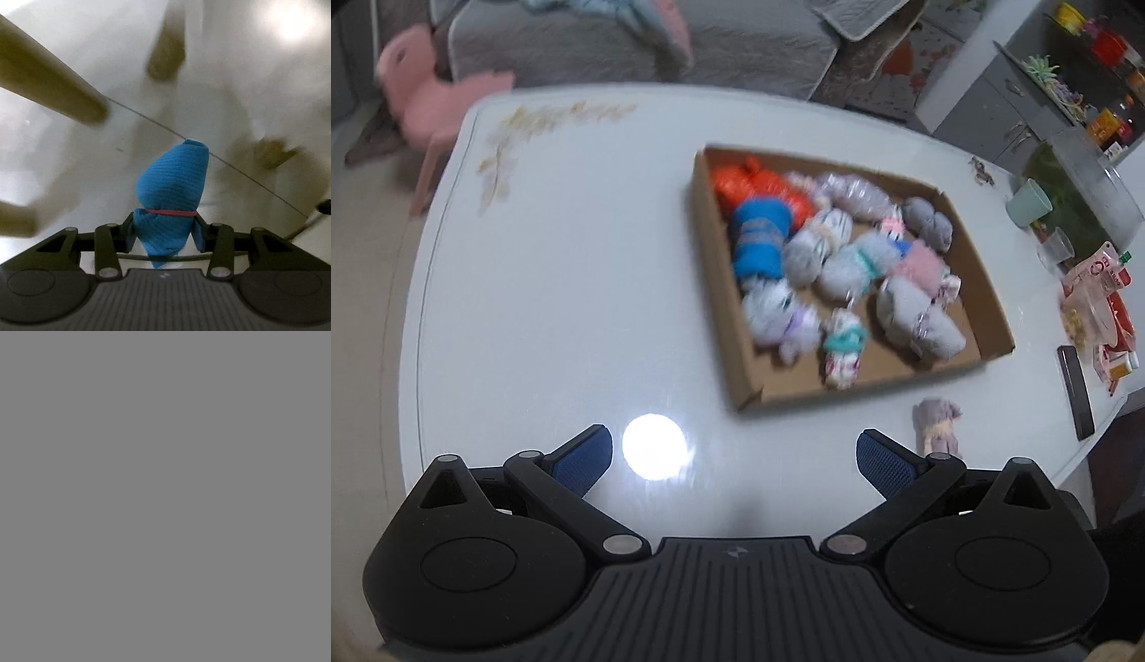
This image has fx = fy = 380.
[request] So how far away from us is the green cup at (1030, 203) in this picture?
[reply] ~52.7 centimeters
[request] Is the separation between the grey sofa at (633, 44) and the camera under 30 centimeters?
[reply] no
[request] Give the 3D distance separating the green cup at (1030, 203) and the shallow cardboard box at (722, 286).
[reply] ~66.1 centimeters
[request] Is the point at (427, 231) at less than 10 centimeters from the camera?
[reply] no
